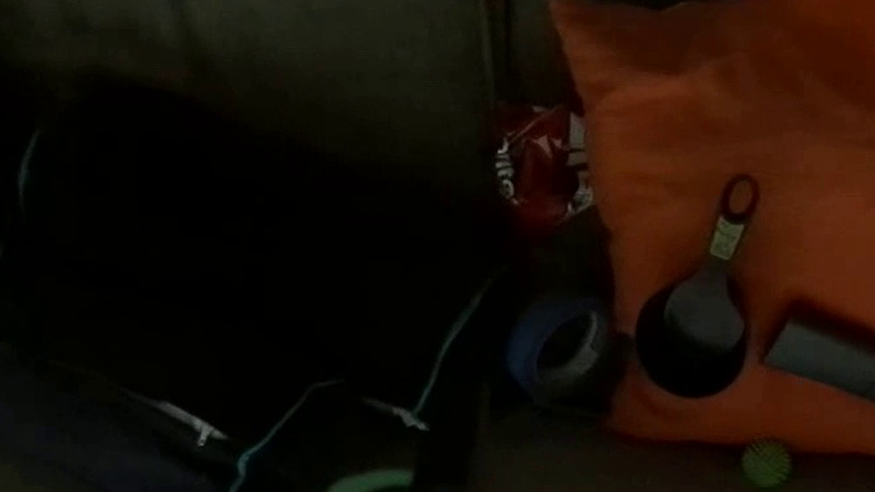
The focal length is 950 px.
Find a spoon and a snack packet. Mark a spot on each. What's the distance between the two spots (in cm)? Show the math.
Spoon: pixel (691, 348), depth ≈ 69.0 cm
Snack packet: pixel (542, 168), depth ≈ 75.2 cm
Gap across the image ≈ 17.8 cm
Depth gap = 75.2 − 69.0 = 6.2 cm
Distance = √(gap across the image² + depth gap²) = √(17.8² + 6.2²) = 18.8 cm
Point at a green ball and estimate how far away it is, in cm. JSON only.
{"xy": [766, 464], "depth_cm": 76.4}
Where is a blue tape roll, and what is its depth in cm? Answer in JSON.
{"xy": [554, 348], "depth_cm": 86.3}
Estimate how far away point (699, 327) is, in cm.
67.2
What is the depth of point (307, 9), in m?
0.777
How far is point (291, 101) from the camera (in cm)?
81.7
